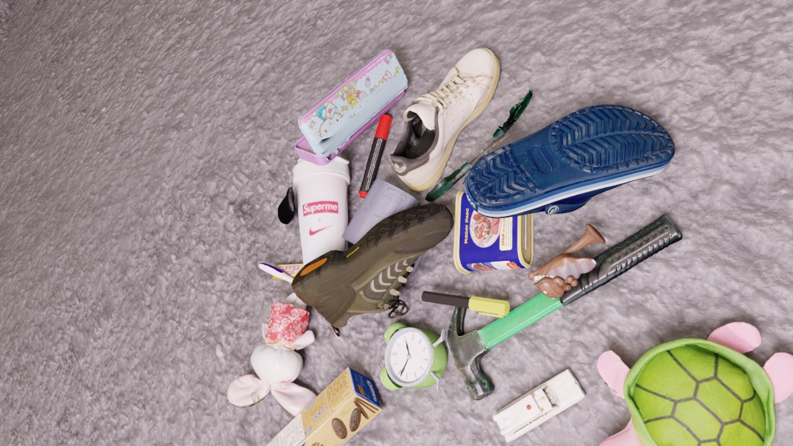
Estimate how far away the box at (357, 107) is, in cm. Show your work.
Edges: (297, 154), (401, 65)
Physical span across the line of sight ≈ 21.7 cm
Span in pixels = √((401 − 297)² + (154 − 65)²) = 137 px
Focal length ≈ 570 px
Distance = focal length × physical span ÷ span in pixels = 570 × 21.7 ÷ 137 = 90.3 cm
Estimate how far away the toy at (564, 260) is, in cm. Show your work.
Edges: (539, 290), (602, 236)
Physical span across the line of sight ≈ 9.9 cm
Span in pixels = √((602 − 539)² + (290 − 236)²) = 83 px
Distance = focal length × physical span ÷ span in pixels = 570 × 9.9 ÷ 83 = 68.0 cm
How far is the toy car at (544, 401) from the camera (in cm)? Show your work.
Edges: (499, 429), (578, 382)
Physical span across the line of sight ≈ 11.0 cm
Span in pixels = √((578 − 499)² + (429 − 382)²) = 92 px
Distance = focal length × physical span ÷ span in pixels = 570 × 11.0 ÷ 92 = 68.2 cm
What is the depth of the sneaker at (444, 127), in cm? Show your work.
Edges: (485, 47), (399, 178)
Physical span across the line of sight ≈ 23.6 cm
Span in pixels = √((485 − 399)² + (178 − 47)²) = 157 px
Distance = focal length × physical span ÷ span in pixels = 570 × 23.6 ÷ 157 = 85.7 cm
